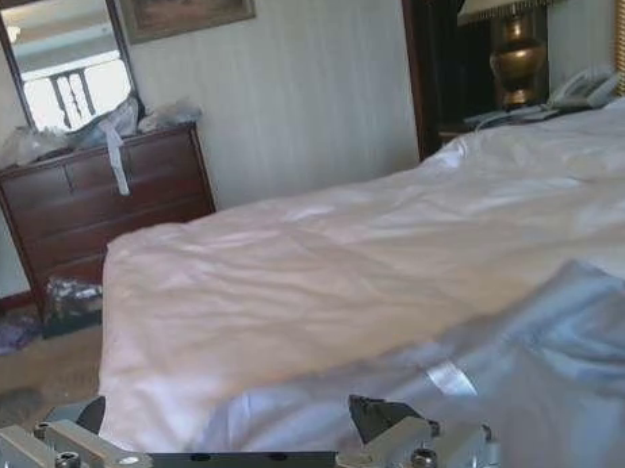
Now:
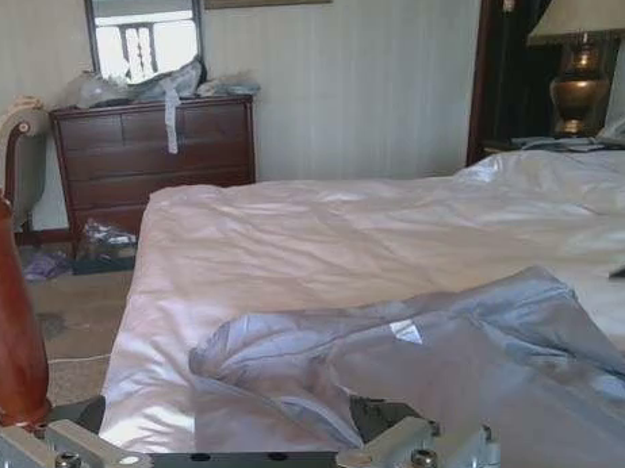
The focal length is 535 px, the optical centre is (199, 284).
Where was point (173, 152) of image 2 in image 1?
[125, 193]
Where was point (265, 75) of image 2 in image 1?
[204, 99]
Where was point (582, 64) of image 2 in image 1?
[516, 34]
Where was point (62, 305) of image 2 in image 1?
[37, 375]
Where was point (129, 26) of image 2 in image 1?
[59, 75]
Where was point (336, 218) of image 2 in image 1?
[313, 237]
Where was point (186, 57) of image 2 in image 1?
[120, 95]
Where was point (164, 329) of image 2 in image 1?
[147, 423]
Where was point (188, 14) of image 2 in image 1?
[116, 53]
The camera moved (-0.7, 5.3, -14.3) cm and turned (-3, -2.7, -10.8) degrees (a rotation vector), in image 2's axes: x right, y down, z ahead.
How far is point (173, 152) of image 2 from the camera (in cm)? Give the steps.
In image 1: (125, 193)
Lens distortion: small
Corrected for the turn = (125, 193) rotated by (3, 2.7, 10.8) degrees = (171, 155)
Shift in y = 155 − 152 = 3 px, too small to triangulate
Estimated depth ≈ 312.5 cm
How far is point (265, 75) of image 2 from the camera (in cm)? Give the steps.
In image 1: (204, 99)
Lens distortion: small
Corrected for the turn = (204, 99) rotated by (3, 2.7, 10.8) degrees = (268, 73)
Shift in x = 268 − 265 = 3 px, too small to triangulate
Estimated depth ≈ 350.3 cm
